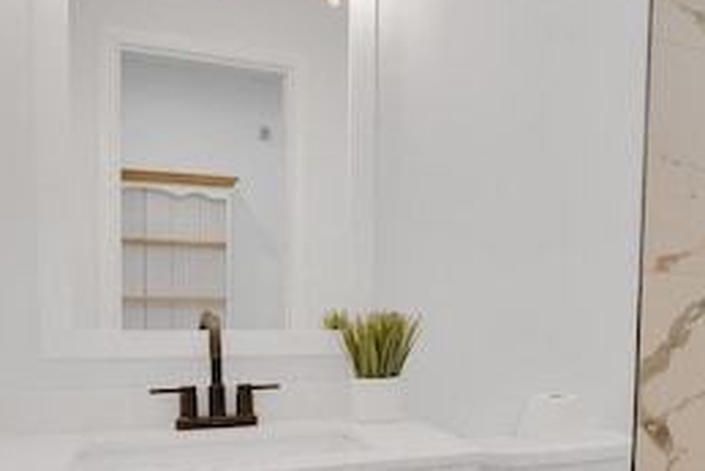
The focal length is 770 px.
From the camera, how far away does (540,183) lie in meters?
1.91

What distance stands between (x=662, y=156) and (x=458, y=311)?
718mm

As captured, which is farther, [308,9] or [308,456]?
[308,9]

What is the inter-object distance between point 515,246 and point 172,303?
777 millimetres

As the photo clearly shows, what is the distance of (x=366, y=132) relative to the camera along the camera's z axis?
180 centimetres

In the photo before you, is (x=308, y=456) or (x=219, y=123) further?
(x=219, y=123)

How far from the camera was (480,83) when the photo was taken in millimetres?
1885

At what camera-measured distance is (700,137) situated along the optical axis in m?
2.04

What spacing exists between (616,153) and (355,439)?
40.4 inches

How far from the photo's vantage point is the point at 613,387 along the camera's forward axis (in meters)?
1.92

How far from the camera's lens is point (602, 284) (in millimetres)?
1934

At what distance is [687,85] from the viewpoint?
6.67ft

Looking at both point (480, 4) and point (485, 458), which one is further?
point (480, 4)

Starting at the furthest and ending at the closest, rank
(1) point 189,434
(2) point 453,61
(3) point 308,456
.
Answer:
1. (2) point 453,61
2. (1) point 189,434
3. (3) point 308,456

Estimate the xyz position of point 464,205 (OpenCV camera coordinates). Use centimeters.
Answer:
(27, -7, 185)

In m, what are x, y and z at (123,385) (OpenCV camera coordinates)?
(-0.44, 0.31, 1.66)

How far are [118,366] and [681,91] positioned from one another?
1529mm

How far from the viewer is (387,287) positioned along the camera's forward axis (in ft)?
5.87

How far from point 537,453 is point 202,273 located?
81cm

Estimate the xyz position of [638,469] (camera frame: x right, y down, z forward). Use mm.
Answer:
(756, 620, 1905)

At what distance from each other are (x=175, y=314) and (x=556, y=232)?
897 millimetres

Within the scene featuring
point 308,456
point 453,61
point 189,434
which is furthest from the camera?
point 453,61

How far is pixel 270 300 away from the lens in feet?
5.75
